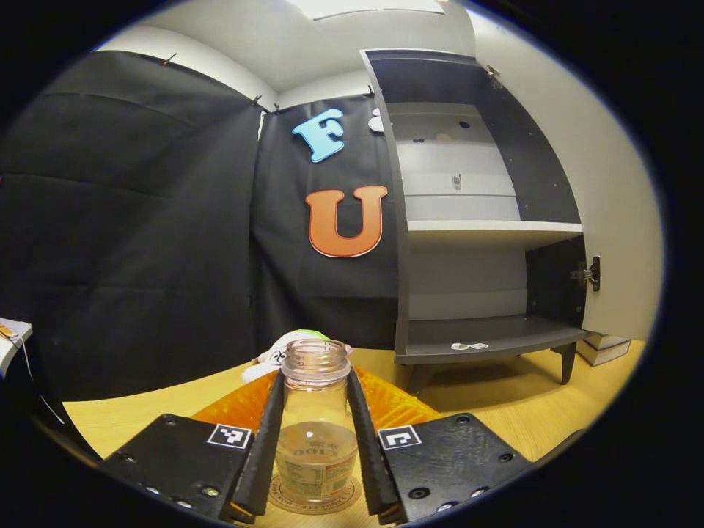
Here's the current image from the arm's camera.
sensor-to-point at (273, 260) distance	86 cm
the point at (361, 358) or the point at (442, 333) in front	the point at (442, 333)
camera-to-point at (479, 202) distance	56 cm
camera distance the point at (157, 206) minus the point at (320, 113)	-38 cm
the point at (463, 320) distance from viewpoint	52 cm
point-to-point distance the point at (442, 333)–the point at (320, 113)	119 cm
